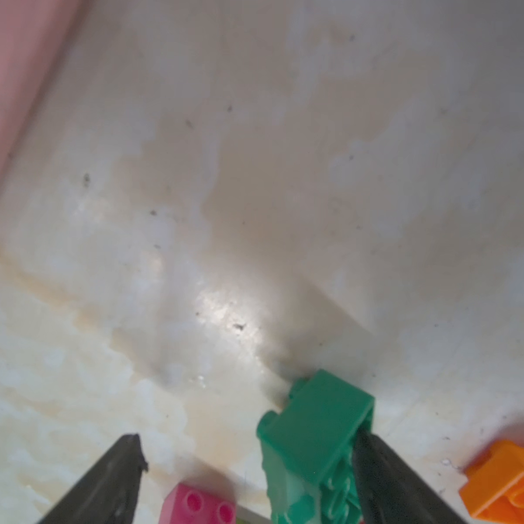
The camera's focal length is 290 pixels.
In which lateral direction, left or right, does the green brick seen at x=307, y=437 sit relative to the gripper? right
